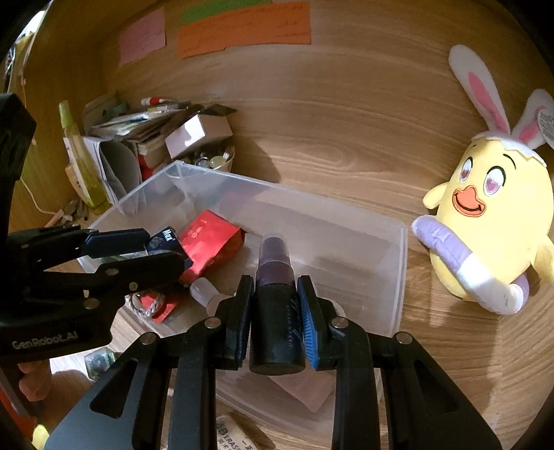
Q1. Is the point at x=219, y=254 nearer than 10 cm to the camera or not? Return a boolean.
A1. False

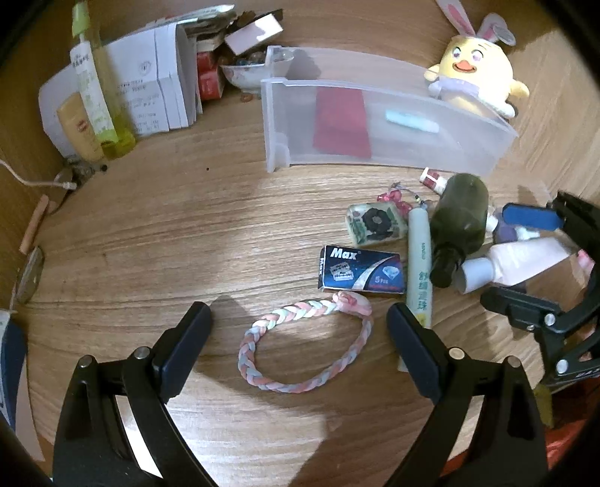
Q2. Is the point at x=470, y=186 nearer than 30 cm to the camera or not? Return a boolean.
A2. True

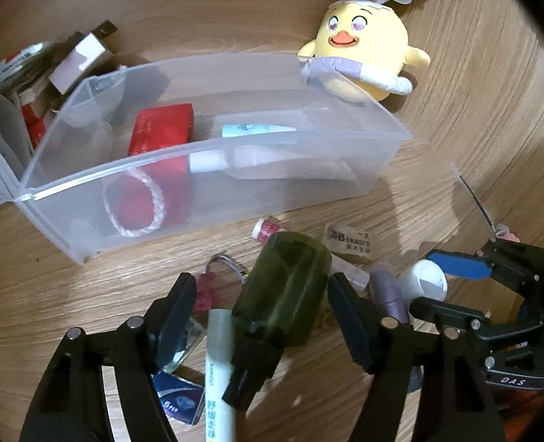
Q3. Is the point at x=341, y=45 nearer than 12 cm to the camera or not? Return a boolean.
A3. False

